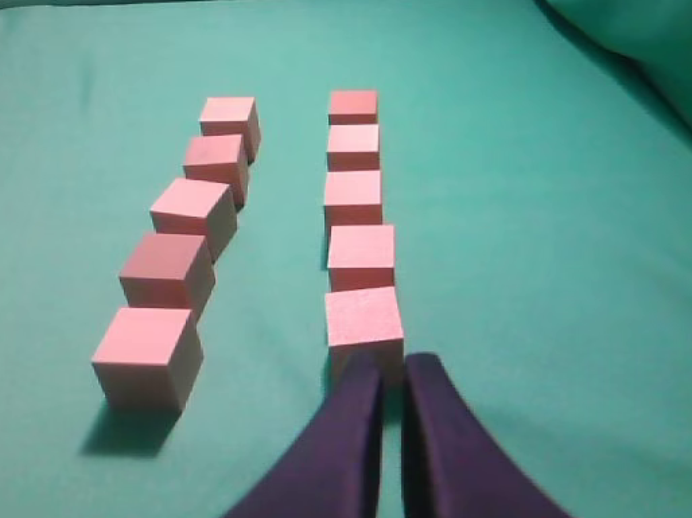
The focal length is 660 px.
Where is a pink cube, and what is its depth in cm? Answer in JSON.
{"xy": [167, 272], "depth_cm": 28.8}
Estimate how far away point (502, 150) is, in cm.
41.5
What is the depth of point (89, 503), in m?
0.23
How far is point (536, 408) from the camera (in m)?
0.26
